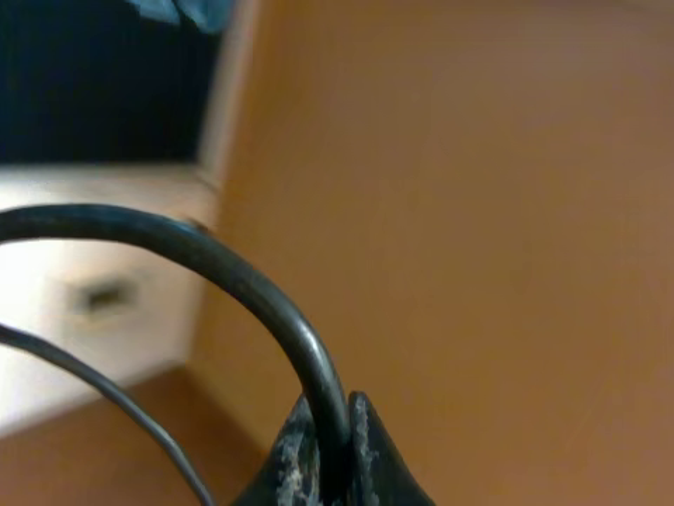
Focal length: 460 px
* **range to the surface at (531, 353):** 0.493m
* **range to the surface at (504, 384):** 0.516m
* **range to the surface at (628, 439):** 0.446m
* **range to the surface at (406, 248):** 0.572m
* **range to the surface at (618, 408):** 0.448m
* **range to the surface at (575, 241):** 0.454m
